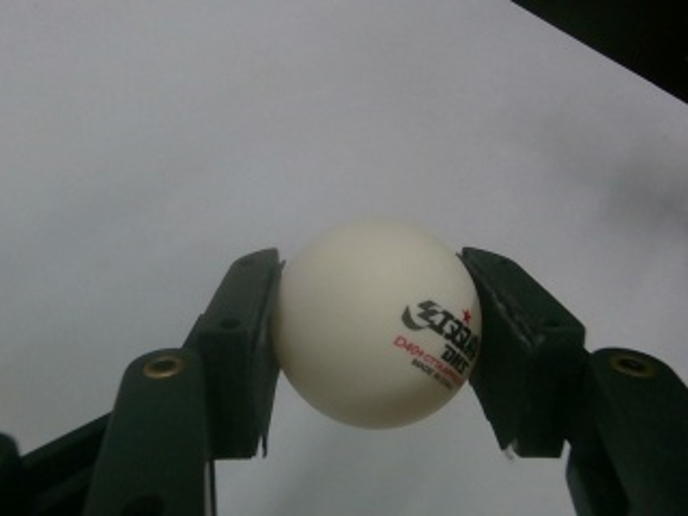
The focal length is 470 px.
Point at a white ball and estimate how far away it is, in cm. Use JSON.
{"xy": [377, 314], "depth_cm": 6.8}
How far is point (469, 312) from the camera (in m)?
0.07
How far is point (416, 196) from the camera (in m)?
0.27
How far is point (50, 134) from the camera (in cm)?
22.9
